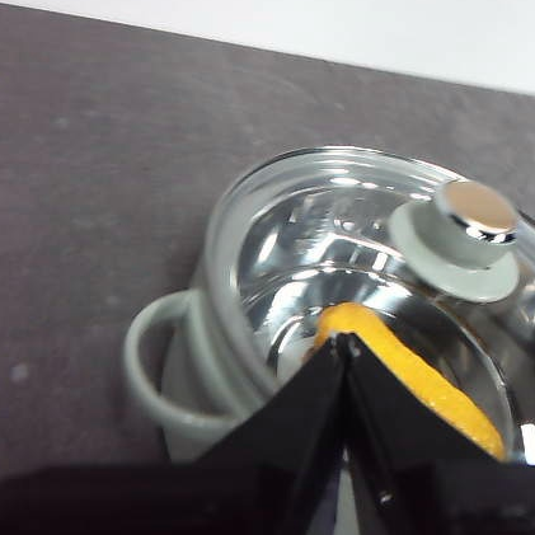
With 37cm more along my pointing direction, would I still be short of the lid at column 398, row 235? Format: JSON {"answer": false}
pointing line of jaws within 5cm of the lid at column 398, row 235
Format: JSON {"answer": true}
